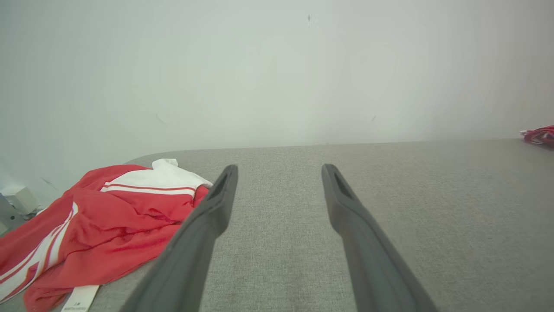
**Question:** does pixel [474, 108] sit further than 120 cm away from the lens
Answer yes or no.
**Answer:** no

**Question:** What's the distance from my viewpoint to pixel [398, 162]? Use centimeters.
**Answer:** ~35.7 cm

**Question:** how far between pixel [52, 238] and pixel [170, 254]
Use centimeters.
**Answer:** ~27.4 cm

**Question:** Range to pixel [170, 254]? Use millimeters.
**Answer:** ~58 mm

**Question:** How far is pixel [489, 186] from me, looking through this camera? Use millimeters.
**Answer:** ~293 mm

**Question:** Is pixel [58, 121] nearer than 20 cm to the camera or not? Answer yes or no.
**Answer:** no

